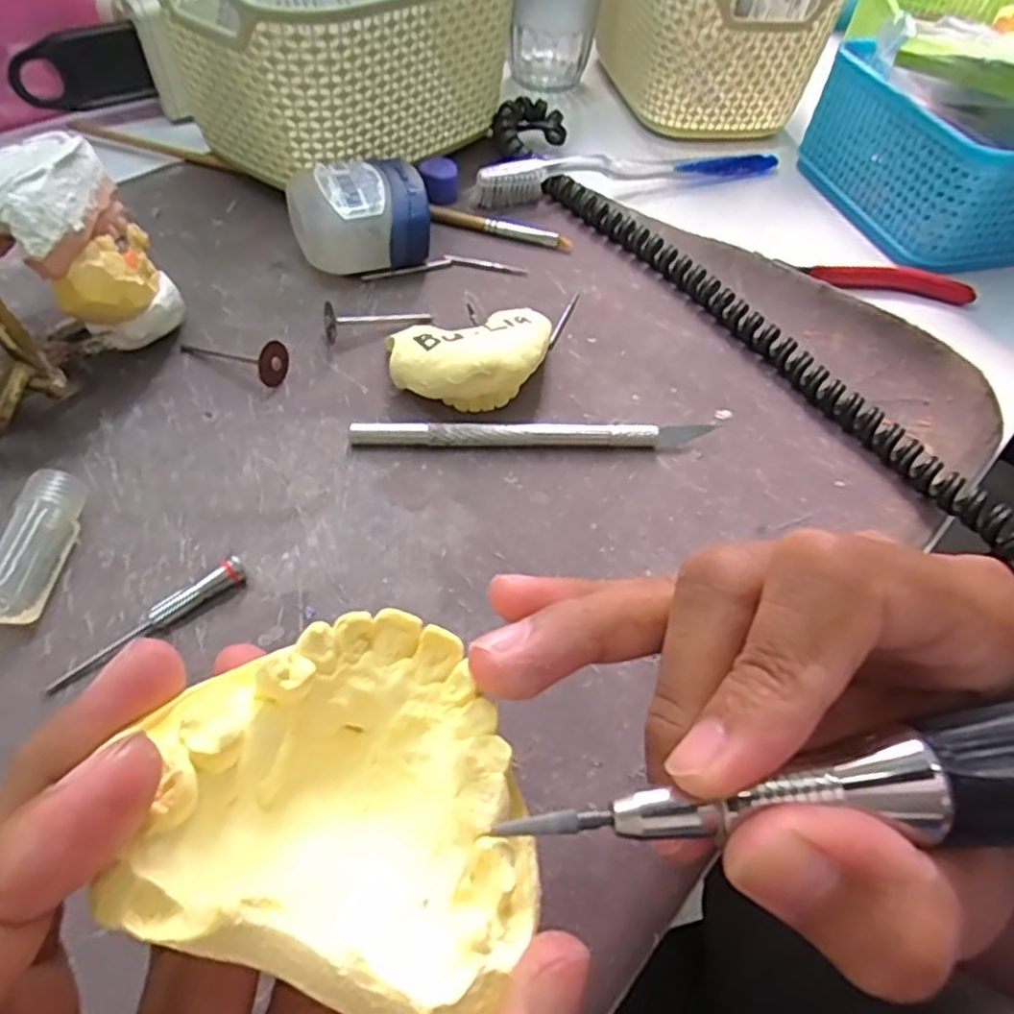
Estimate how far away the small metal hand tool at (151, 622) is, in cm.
20.8
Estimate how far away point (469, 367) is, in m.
0.263
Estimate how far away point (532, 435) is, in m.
0.264
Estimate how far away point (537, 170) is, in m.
0.386
